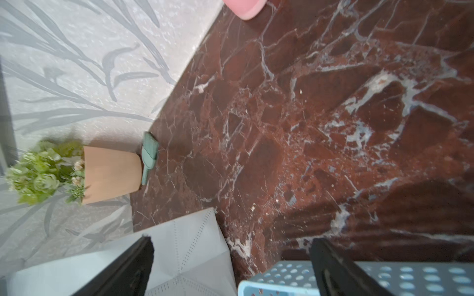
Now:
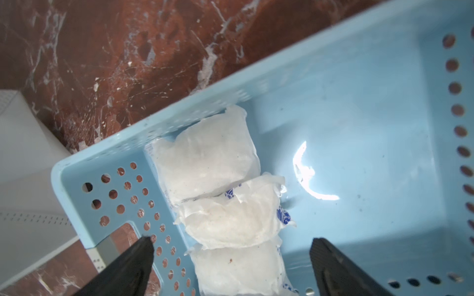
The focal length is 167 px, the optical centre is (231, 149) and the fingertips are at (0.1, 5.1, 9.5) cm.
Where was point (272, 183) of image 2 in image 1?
out of view
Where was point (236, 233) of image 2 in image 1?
out of view
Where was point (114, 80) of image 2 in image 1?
[265, 208]
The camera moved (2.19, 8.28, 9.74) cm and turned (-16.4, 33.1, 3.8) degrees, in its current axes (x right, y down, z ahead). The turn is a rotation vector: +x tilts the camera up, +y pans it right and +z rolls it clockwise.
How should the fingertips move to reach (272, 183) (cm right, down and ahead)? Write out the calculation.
Same point in image 1: out of view, so can't triangulate
Depth by eye ~ 12.9 cm
Right of the camera = (x - centre x) * depth / focal length = (272 - 231) * 12.9 / 167 = 3.2 cm
Down from the camera = (y - centre y) * depth / focal length = (183 - 149) * 12.9 / 167 = 2.6 cm
From the fingertips = (right, down, depth) - fingertips = (3.2, 2.6, 12.9) - (0.1, 5.1, 9.5) = (3.1, -2.5, 3.4) cm
Would the fingertips close on that exact spot? no
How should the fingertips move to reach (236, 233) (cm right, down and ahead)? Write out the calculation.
Same point in image 1: out of view, so can't triangulate
Depth by eye ~ 14.0 cm
Right of the camera ~ 0.4 cm
Down from the camera ~ 6.6 cm
From the fingertips = (right, down, depth) - fingertips = (0.4, 6.6, 14.0) - (0.1, 5.1, 9.5) = (0.3, 1.5, 4.5) cm
Would the fingertips close on that exact spot? no
